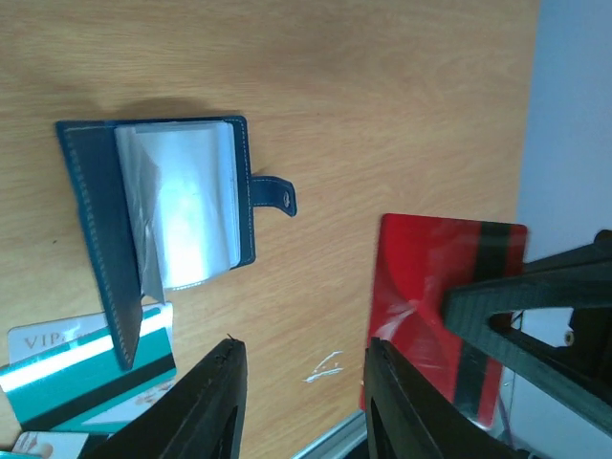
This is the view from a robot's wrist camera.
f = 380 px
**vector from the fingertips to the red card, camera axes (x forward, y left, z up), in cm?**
(4.5, -4.7, 2.3)

